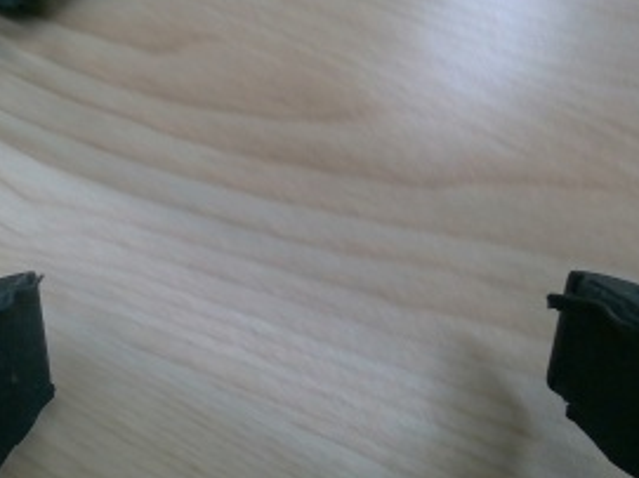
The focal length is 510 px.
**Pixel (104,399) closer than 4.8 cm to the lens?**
No.

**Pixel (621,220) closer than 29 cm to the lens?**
Yes.

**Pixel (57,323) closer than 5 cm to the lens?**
No.

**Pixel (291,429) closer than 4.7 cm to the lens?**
No.

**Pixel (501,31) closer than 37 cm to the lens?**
Yes.

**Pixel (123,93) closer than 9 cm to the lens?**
No.

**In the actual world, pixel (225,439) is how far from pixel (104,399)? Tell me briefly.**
Taking depth into account, pixel (225,439) and pixel (104,399) are 2.4 cm apart.

